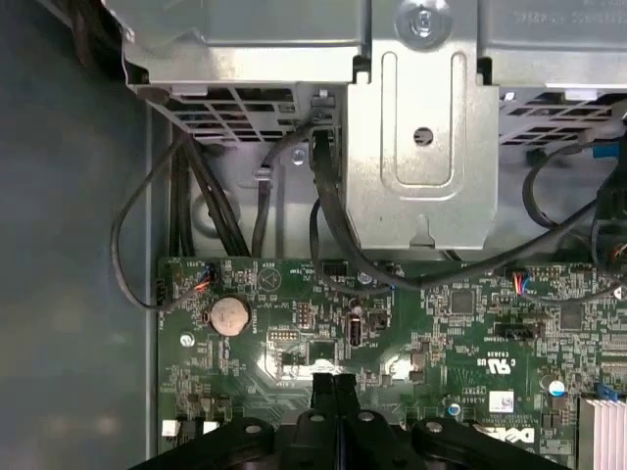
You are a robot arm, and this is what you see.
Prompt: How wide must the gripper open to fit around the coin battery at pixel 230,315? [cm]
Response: 2.0

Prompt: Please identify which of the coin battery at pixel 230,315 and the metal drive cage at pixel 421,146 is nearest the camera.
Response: metal drive cage

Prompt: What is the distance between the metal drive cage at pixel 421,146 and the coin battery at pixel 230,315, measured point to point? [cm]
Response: 12.9

